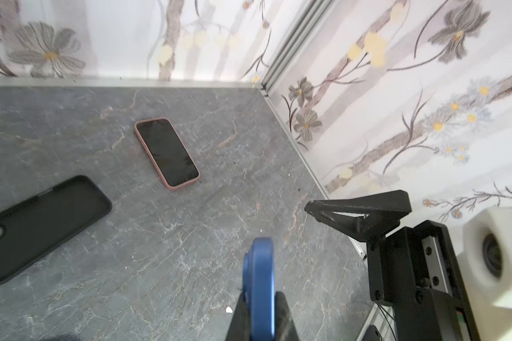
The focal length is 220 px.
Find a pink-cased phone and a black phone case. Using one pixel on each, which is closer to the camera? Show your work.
Pink-cased phone: pixel (170, 187), depth ≈ 42.7 cm
Black phone case: pixel (42, 222), depth ≈ 30.5 cm
Comparison: 30.5 < 42.7
Closer: black phone case
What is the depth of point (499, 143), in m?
0.484
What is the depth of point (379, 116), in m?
0.625
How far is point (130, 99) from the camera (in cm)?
47.5
